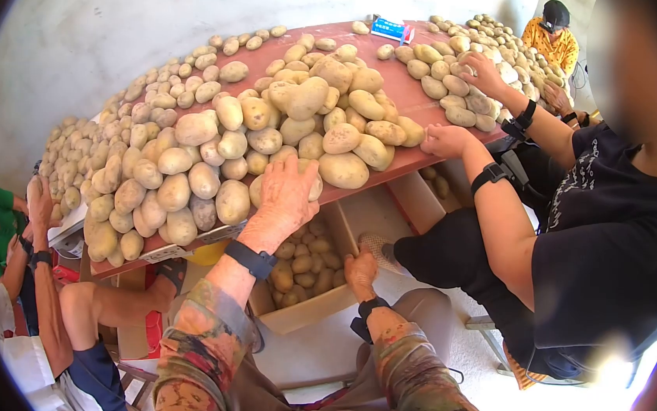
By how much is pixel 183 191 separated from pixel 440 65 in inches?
26.29

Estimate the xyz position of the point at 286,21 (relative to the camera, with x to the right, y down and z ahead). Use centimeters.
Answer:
(-17.0, -72.0, 73.6)

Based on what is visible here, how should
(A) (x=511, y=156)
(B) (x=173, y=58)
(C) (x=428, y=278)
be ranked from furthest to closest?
(B) (x=173, y=58) > (C) (x=428, y=278) > (A) (x=511, y=156)

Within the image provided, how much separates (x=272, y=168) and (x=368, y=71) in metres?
0.27

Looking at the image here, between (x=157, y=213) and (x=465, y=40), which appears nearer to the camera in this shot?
(x=157, y=213)

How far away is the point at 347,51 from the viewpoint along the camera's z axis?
20.92 inches

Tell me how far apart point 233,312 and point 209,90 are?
0.56 m

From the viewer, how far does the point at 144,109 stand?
0.46 meters

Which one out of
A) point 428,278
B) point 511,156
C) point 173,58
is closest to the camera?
point 511,156

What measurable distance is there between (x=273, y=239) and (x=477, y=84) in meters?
0.55

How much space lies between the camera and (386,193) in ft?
3.05

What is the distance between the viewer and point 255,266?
0.956 feet

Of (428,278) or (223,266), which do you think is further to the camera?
(428,278)

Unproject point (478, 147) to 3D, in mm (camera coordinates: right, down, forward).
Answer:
(266, -99, 356)

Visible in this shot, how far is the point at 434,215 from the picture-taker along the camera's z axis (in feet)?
2.07

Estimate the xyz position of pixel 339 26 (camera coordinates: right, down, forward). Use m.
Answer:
(0.045, -0.748, 0.806)

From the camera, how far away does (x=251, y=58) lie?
2.233 ft

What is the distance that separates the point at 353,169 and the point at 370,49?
56.9 cm

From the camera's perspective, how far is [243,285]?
276 millimetres

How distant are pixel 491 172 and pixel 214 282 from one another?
431mm

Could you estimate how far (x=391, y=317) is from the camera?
0.38 meters

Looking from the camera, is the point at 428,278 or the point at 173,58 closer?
the point at 428,278

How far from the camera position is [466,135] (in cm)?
37.5
